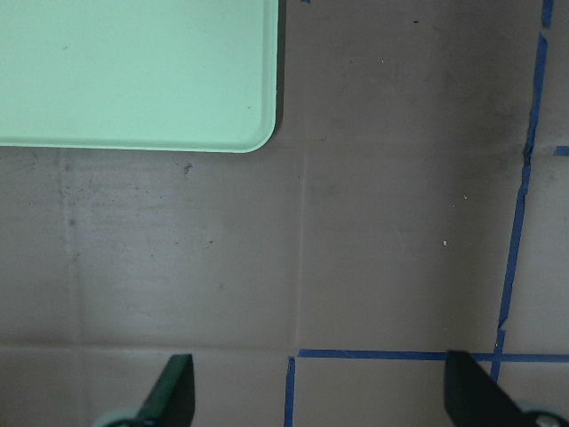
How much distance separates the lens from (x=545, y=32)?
1.305 ft

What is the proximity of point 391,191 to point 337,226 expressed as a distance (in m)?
0.07

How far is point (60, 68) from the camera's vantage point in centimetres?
39.9

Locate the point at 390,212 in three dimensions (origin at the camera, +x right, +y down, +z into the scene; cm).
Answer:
(11.1, -0.3, 43.5)

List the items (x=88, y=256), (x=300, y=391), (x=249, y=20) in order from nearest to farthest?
(x=249, y=20) < (x=88, y=256) < (x=300, y=391)

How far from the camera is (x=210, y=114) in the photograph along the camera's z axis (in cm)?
41.2

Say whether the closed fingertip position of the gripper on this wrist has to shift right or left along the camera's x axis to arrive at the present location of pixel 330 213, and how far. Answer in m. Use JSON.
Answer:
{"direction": "right", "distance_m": 0.035}

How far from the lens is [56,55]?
0.40 m

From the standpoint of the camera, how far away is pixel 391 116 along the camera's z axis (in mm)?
414

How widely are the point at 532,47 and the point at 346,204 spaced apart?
0.775 feet

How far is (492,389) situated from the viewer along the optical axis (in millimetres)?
117

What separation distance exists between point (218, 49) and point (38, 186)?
23.2cm

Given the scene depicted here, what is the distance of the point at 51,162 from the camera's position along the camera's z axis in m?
0.42

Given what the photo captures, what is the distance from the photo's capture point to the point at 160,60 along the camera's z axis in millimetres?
400

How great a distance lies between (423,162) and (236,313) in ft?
0.84

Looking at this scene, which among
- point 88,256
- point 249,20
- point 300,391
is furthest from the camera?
point 300,391

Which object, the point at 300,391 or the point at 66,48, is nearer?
the point at 66,48

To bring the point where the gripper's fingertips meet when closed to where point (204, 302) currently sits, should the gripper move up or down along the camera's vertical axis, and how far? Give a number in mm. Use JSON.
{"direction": "down", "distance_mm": 39}

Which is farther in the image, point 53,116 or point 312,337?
point 312,337

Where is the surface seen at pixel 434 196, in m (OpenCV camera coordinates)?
(0.155, -0.020, 0.431)

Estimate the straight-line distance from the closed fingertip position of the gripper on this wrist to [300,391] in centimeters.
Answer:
35.0

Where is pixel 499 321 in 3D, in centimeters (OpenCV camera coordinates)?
(23.9, 11.9, 46.1)

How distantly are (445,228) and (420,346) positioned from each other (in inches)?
5.47

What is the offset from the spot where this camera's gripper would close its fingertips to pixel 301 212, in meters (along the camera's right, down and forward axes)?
(0.005, -0.061, 0.274)

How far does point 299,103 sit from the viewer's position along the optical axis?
41.1 centimetres

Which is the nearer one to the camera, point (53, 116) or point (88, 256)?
point (53, 116)

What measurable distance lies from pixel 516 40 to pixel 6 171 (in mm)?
526
